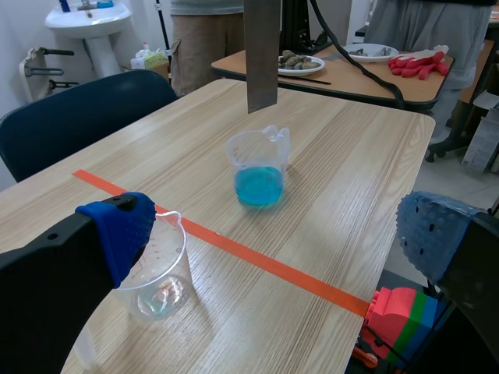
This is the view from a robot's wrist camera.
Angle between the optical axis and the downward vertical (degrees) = 52°
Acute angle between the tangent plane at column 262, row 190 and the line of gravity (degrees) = 0°
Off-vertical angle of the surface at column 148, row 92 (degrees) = 39°
